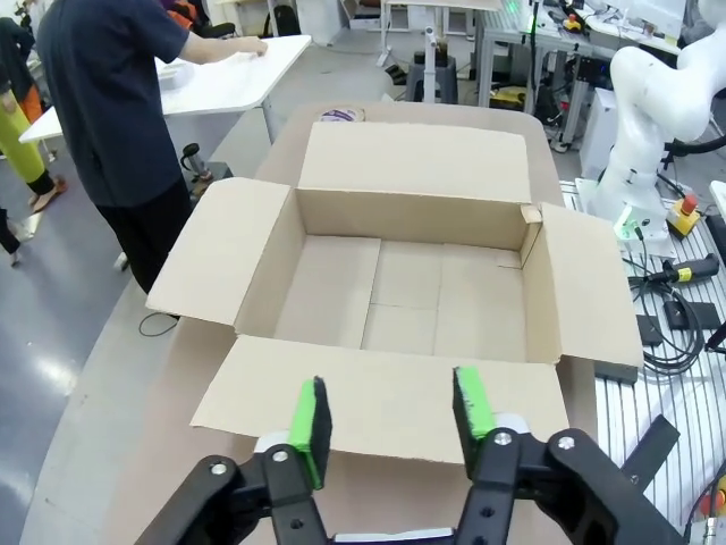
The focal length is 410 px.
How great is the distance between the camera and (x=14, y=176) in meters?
2.74

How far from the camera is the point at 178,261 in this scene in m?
0.49

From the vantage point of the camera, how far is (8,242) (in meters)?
1.86

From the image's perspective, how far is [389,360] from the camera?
406 millimetres

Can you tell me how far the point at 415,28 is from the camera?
3.66m

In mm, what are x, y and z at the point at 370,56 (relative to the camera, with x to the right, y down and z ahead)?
(87, -1983, 3319)

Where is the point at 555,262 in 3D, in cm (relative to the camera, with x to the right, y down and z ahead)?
(23.8, -1.8, 46.5)

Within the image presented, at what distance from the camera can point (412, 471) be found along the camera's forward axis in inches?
16.89

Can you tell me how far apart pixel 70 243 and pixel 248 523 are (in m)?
2.62

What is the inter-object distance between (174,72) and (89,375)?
4.263ft

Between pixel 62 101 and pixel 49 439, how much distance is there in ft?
4.52

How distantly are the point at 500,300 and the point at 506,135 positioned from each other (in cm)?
25.7

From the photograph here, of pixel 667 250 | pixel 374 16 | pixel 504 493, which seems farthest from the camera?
pixel 374 16

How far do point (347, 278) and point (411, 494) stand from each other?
31.7cm

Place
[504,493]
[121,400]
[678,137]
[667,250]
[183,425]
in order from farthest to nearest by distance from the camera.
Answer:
[121,400], [667,250], [678,137], [183,425], [504,493]

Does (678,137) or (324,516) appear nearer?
(324,516)

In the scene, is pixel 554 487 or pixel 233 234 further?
pixel 233 234

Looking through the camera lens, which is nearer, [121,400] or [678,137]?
[678,137]

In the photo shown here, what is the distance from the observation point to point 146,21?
2.364 ft

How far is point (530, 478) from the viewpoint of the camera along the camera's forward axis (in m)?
0.10

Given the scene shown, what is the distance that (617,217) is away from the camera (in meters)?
0.77

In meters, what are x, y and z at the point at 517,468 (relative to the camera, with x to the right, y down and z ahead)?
(0.041, 0.049, 0.093)

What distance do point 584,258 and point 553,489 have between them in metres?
0.45
